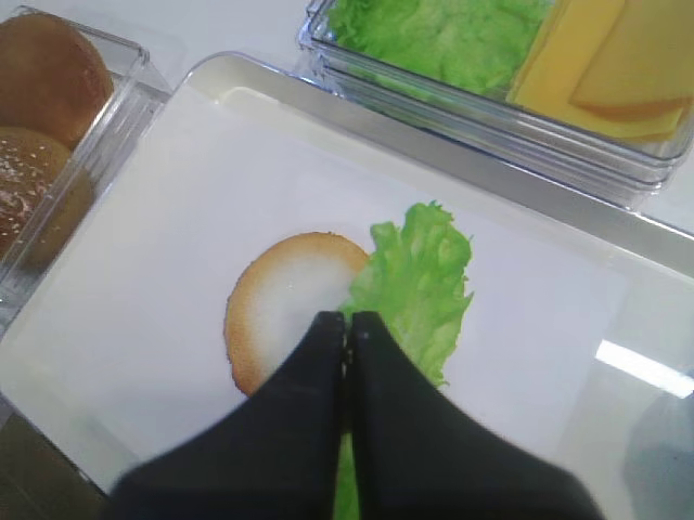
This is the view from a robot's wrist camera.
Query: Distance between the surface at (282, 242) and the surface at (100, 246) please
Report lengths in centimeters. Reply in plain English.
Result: The estimated distance from the surface at (100, 246) to the surface at (282, 242) is 12.7 cm.
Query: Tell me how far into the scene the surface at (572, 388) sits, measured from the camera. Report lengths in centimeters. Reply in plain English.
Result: The surface at (572, 388) lies at roughly 25.4 cm from the camera.
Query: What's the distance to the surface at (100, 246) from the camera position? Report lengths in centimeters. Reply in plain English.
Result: The camera sees the surface at (100, 246) at a depth of 34.1 cm.
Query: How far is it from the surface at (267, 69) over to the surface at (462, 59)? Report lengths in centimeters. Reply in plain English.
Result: The vector from the surface at (267, 69) to the surface at (462, 59) has a length of 12.5 cm.
